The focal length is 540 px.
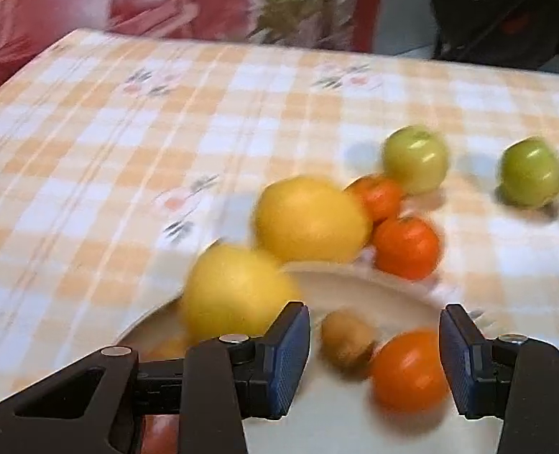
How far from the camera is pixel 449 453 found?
8.46 inches

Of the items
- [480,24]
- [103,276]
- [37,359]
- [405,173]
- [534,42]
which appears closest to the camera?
[37,359]

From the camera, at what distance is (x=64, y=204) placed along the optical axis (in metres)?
0.354

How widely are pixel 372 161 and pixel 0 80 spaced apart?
486 mm

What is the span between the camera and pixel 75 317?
0.924 feet

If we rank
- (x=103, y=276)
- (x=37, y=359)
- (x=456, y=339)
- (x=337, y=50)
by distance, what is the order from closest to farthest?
(x=456, y=339) < (x=37, y=359) < (x=103, y=276) < (x=337, y=50)

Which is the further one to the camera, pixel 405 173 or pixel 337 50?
pixel 337 50

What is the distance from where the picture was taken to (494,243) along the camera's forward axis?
32.1 cm

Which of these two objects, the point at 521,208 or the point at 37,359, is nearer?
the point at 37,359

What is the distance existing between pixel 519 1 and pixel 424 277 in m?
1.246

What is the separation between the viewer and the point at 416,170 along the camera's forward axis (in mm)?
334

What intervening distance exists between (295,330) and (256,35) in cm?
84.4

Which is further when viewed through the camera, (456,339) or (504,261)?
(504,261)

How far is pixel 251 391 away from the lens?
0.337 feet

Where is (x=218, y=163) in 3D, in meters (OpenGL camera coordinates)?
(-0.045, 0.046, -0.389)

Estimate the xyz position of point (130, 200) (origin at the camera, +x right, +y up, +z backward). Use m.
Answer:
(-0.102, 0.017, -0.357)

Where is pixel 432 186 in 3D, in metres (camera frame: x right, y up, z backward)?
(0.099, 0.026, -0.339)

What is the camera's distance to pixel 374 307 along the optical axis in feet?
0.864

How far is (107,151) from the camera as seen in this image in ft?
1.314

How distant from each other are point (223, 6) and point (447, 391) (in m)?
0.749

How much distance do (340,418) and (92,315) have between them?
144mm

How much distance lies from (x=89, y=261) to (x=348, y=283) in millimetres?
158

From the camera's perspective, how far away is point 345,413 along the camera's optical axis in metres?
0.234
